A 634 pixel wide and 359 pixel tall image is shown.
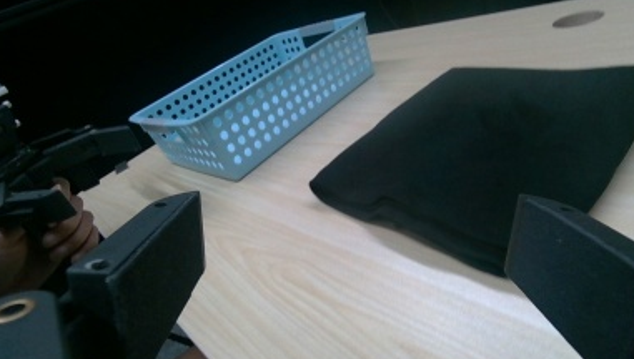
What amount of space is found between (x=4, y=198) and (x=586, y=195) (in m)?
0.377

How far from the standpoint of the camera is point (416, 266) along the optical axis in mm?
216

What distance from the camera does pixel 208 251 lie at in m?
0.310

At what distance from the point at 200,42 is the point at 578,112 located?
46.87 inches

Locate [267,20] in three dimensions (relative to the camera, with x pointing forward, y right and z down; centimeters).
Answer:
(134.3, -18.5, -59.0)

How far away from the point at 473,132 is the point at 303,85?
22.9cm

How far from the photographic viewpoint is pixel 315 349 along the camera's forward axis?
0.194m

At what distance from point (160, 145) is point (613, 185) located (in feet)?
1.593

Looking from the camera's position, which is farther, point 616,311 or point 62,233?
point 62,233

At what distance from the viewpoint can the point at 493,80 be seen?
12.86 inches

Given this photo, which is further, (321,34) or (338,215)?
(321,34)

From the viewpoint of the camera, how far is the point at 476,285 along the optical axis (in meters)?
0.191

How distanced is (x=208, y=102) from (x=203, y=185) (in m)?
0.190

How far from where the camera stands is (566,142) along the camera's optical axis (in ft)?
0.742

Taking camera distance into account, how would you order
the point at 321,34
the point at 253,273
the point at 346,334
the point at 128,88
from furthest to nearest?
the point at 128,88 → the point at 321,34 → the point at 253,273 → the point at 346,334

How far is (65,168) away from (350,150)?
0.259 meters

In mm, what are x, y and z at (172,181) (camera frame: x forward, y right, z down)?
(479, -192, 3)

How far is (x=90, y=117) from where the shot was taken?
41.30 inches

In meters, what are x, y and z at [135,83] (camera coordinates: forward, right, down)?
(1.106, -0.555, -0.293)

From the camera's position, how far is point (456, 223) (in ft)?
0.668

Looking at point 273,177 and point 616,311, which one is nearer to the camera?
point 616,311

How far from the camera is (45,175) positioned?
31.9 centimetres

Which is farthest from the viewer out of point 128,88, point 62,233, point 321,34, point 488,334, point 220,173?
point 128,88
